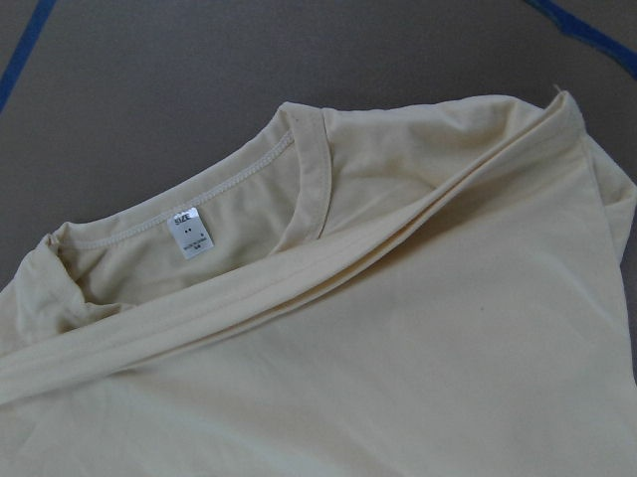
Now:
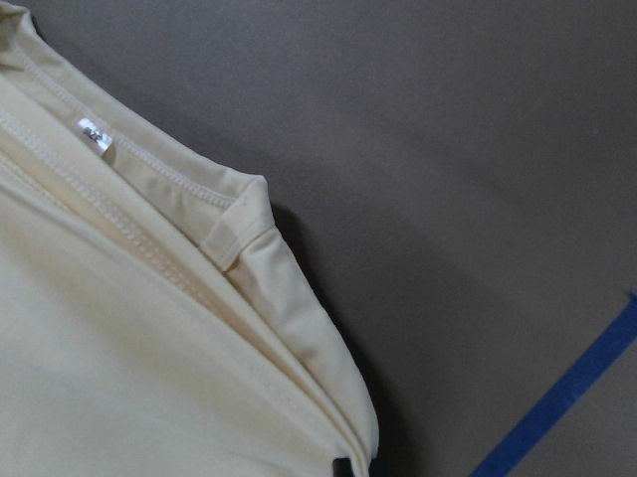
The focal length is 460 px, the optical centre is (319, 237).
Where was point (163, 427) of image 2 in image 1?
out of view
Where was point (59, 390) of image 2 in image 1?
out of view
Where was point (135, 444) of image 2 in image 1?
out of view
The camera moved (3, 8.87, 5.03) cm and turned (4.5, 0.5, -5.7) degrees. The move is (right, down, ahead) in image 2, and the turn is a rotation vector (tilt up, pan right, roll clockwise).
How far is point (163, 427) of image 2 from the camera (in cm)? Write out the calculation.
Same point in image 1: out of view, so can't triangulate
Depth by eye ≈ 19.3 cm
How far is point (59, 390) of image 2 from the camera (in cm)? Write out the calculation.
Same point in image 1: out of view, so can't triangulate
Depth by eye ≈ 20.3 cm
